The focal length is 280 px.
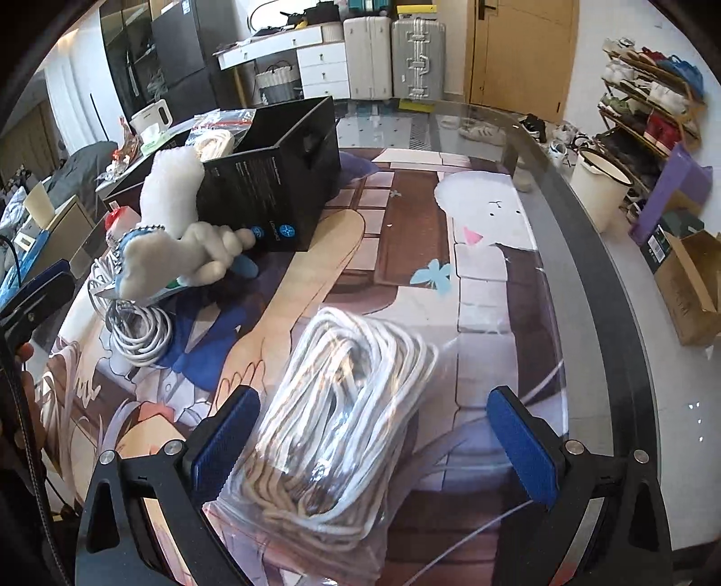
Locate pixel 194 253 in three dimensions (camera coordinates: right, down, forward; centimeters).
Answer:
(-9.5, -3.2, 12.2)

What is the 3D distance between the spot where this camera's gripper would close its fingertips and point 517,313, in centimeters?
8.9

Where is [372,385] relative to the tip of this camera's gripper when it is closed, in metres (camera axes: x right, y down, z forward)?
(-0.002, -0.009, -0.027)

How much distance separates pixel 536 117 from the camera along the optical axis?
4.359 ft

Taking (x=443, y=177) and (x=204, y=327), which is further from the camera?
(x=443, y=177)

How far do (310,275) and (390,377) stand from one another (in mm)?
87

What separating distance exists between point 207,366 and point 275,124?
0.200 metres

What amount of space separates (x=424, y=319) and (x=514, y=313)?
54 millimetres

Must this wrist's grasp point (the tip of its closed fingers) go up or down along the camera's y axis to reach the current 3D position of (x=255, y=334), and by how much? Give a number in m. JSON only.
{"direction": "up", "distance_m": 0.025}

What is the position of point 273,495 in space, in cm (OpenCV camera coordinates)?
(-4.0, 7.3, 8.8)

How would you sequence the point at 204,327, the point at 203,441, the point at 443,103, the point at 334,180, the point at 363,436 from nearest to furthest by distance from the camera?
the point at 203,441
the point at 363,436
the point at 204,327
the point at 334,180
the point at 443,103

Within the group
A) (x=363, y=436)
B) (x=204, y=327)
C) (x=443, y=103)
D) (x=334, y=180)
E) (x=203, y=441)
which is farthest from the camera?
(x=443, y=103)

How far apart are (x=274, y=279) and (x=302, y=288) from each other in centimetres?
2.1

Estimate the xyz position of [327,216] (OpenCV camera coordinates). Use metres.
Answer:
(-0.034, -0.071, 0.193)

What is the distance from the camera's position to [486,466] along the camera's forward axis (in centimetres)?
10.0

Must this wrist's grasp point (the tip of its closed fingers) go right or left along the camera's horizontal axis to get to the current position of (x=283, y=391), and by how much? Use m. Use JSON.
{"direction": "left", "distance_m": 0.040}

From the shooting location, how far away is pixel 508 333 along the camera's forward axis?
0.444 feet

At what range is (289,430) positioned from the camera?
0.325 feet

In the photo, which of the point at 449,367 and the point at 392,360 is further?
the point at 449,367

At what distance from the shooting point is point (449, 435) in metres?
0.109

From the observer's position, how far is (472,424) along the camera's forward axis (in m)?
0.111

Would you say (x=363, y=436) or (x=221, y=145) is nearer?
(x=363, y=436)

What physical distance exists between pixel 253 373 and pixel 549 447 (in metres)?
0.131

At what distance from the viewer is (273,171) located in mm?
122

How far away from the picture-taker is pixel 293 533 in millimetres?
81

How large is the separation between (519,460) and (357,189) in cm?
21.4

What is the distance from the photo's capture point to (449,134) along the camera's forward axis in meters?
0.304
